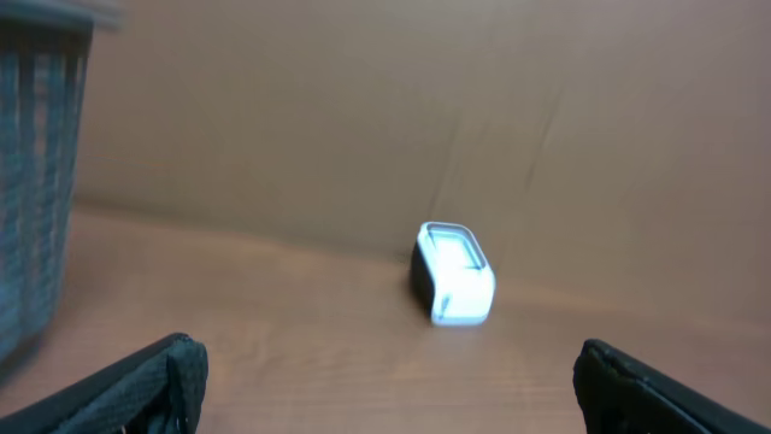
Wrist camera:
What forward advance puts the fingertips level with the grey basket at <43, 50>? 6.7 inches.
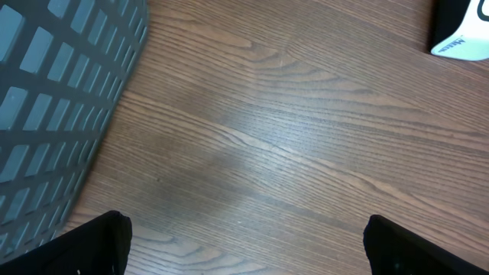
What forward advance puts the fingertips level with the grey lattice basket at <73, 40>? 4.3 inches.
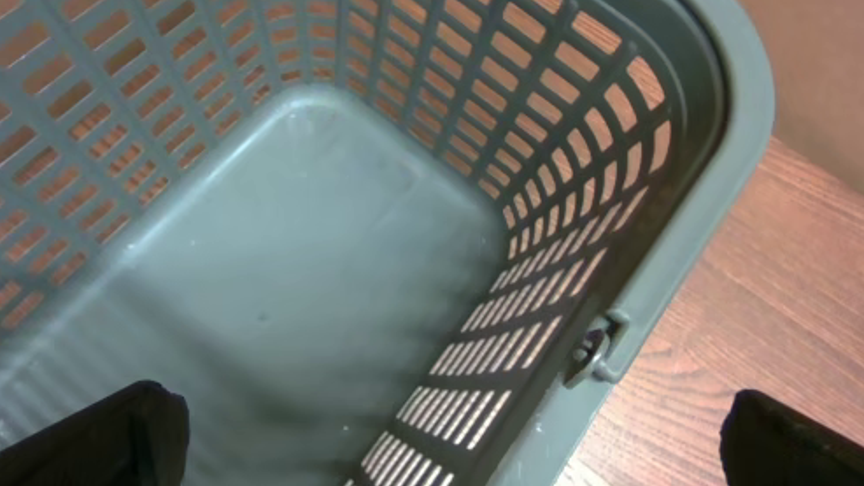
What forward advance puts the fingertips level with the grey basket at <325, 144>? 14.6 inches.
